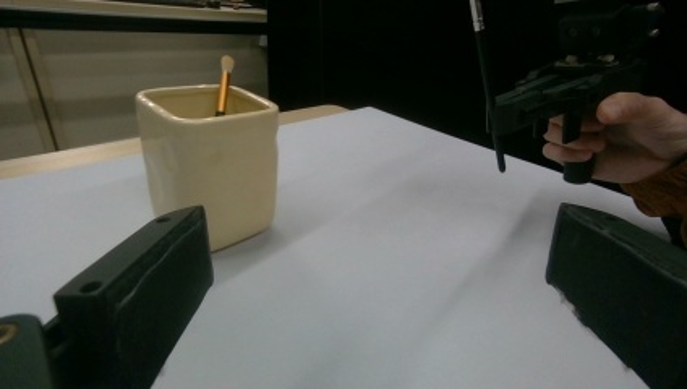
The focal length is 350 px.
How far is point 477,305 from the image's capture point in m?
0.26

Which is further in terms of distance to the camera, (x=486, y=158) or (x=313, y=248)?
(x=486, y=158)

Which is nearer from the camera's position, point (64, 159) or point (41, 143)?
point (64, 159)

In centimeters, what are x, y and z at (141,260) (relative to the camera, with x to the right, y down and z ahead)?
(-3.6, 1.2, 6.3)

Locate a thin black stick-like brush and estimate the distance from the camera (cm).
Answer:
[486, 80], 24.8 cm

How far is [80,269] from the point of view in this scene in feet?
0.80

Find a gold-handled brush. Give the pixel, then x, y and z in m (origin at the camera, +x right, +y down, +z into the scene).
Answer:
(222, 83), at (-0.099, -0.092, 0.291)

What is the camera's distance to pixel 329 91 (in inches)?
61.15

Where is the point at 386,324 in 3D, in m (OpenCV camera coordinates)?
(0.030, 0.089, 0.238)

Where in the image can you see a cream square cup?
(209, 159)

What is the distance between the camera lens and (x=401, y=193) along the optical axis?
0.41 metres

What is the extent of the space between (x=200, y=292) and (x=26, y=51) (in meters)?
1.45

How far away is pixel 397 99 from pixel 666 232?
3.363ft

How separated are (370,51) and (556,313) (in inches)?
49.15

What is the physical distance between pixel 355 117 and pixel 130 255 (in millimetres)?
593

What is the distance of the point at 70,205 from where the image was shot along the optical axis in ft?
1.01

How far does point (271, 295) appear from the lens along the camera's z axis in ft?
0.81

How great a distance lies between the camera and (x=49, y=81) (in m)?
1.15

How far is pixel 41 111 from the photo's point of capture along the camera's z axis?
3.804 feet

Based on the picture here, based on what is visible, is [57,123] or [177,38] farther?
[177,38]
